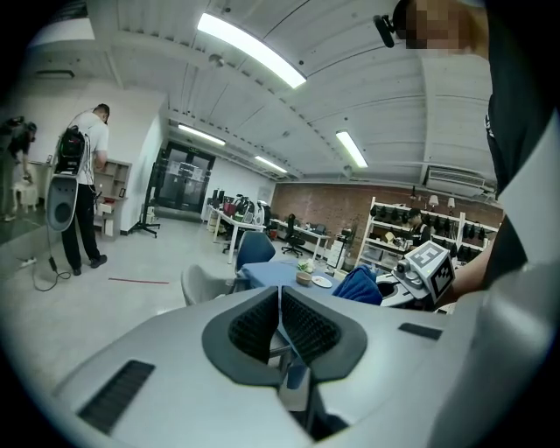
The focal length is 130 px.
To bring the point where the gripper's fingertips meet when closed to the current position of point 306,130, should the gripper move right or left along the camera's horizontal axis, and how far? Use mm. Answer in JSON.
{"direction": "right", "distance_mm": 533}

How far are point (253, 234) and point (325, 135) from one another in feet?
8.749

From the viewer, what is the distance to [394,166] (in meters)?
2.634

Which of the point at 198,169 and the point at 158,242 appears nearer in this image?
the point at 158,242

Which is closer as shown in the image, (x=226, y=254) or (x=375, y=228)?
(x=226, y=254)

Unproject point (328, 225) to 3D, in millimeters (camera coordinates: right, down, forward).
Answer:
(1649, 86, 4324)

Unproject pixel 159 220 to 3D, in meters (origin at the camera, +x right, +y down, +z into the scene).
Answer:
(-3.725, -0.057, 3.291)

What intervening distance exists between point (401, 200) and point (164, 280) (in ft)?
17.068

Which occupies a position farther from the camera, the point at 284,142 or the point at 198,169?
the point at 198,169

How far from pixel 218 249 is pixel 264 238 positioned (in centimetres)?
177.6

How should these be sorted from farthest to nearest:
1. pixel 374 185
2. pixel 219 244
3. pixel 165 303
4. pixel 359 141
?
pixel 374 185, pixel 219 244, pixel 359 141, pixel 165 303

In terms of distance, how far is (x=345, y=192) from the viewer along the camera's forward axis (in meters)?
4.070

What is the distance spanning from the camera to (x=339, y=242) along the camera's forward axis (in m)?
3.511

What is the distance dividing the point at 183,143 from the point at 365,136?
535.0cm

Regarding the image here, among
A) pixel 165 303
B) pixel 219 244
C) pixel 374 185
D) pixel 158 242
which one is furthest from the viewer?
pixel 374 185

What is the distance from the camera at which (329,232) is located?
4.254m

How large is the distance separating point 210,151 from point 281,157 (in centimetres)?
259.7

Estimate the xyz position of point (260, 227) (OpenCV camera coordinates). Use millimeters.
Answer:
(-368, 98, 2485)

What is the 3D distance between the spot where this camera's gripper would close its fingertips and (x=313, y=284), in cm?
89.8

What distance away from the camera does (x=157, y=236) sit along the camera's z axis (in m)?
2.249

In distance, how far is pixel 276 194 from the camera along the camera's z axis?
251.45 inches

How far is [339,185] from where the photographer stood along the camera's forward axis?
4228 millimetres

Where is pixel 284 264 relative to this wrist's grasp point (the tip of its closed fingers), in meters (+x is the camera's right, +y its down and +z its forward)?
(0.037, 0.318, 1.028)

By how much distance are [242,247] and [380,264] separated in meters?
3.081

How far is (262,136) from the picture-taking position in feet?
10.590

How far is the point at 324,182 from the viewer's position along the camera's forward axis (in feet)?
14.908

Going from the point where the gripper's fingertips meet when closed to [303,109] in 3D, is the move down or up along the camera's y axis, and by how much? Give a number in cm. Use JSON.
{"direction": "up", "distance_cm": 209.9}
